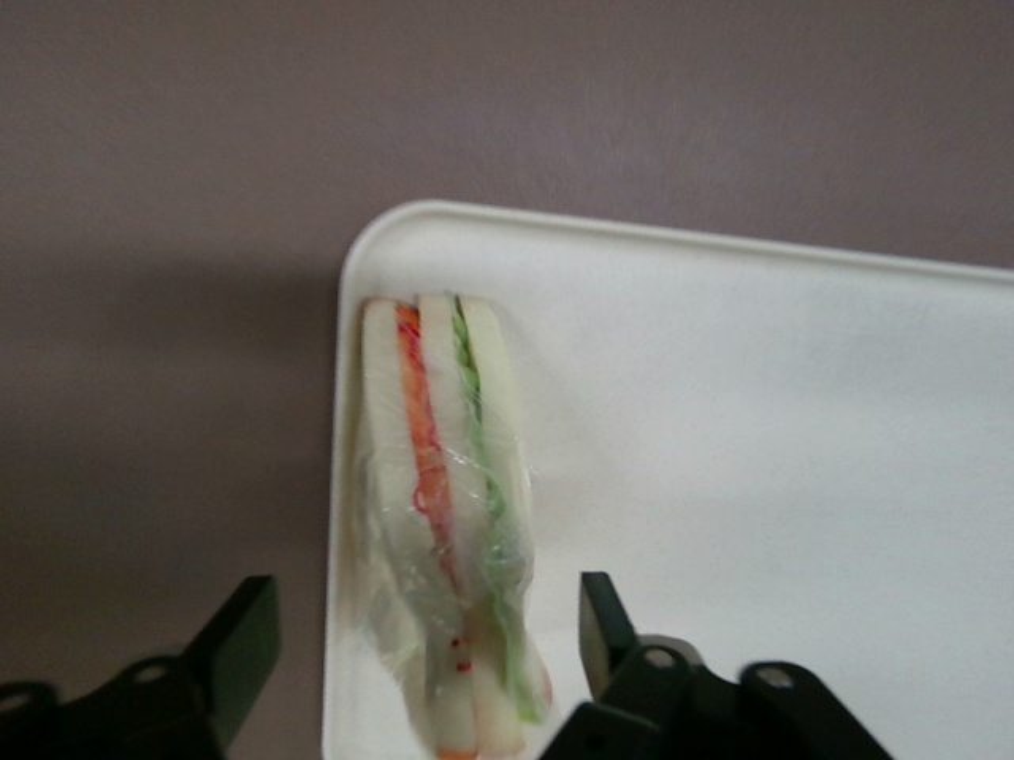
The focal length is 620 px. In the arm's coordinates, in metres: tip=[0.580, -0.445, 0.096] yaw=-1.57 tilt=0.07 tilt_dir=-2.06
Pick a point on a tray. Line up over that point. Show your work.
Tray: pixel (769, 426)
Where the gripper would land: (466, 562)
Offset right in the picture ≈ 0.126 m
Offset up in the picture ≈ 0.016 m
Picture right, in the arm's axes = (cos(yaw), sin(yaw)) = (cos(-1.57), sin(-1.57)) = (0.001, -1.000)
Picture up, in the arm's axes = (-sin(yaw), cos(yaw)) = (1.000, 0.001)
Move = offset right * picture right + offset up * picture up = 0.126 * (0.001, -1.000) + 0.016 * (1.000, 0.001) = (0.016, -0.126) m
Target = tip + move = (0.580, -0.445) + (0.016, -0.126) = (0.596, -0.571) m
Length of the move = sqrt(0.016^2 + (-0.126)^2) = 0.127 m
Lined up before the move (within 0.02 m)? 0.127 >= 0.02, so no
